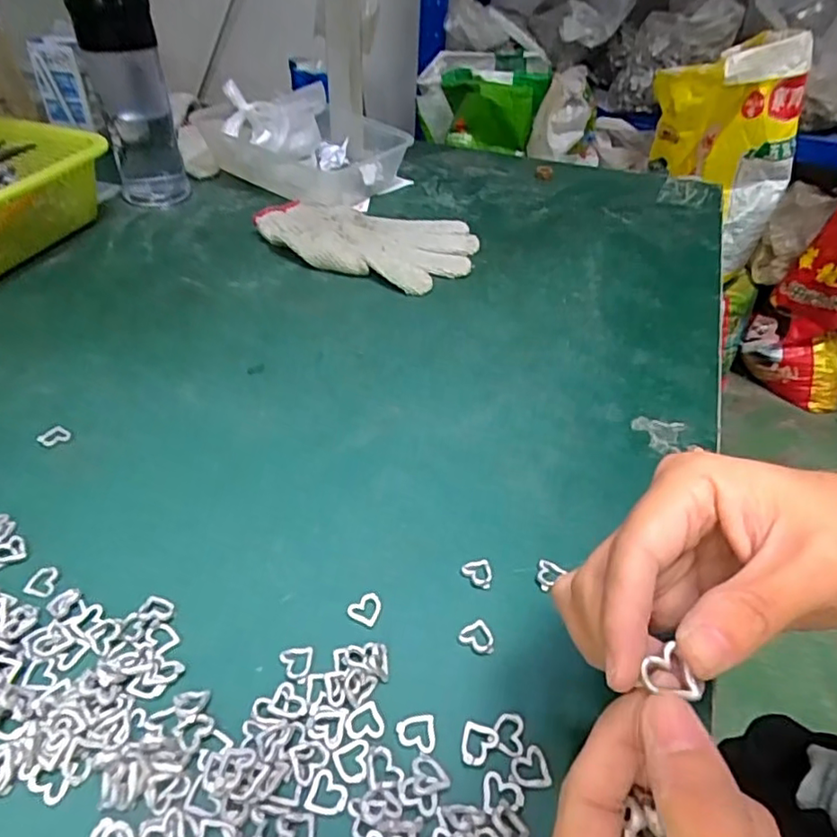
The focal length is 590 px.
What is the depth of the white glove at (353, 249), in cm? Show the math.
Edges: (254, 223), (478, 250)
Physical size ~ 21.2 cm
Size in pixels = sqrt((478 - 254)**2 + (250 - 223)**2) = 226 px
Distance = focal length * physical size / size in pixels = 590 * 21.2 / 226 = 55.3 cm
